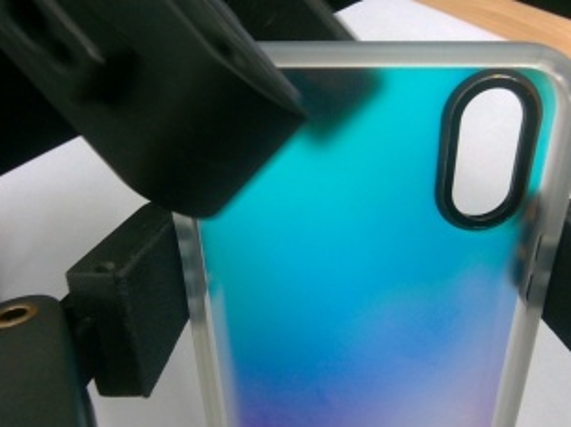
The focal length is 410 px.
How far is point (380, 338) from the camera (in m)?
0.084
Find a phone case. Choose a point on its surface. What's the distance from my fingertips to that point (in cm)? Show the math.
Where the fingertips would meet: pixel (360, 246), depth ≈ 11.2 cm
Phone case: pixel (410, 301), depth ≈ 8.2 cm
Forward = object depth - fingertip depth = 8.2 - 11.2 = -3.0 cm
Right of the fingertips ≈ 0.8 cm
Down from the fingertips ≈ 1.0 cm
Total distance = √(forward² + right² + down²) = √((-3.0)² + 0.8² + 1.0²) = 3.3 cm
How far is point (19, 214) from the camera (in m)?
0.356
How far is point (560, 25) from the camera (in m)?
0.436
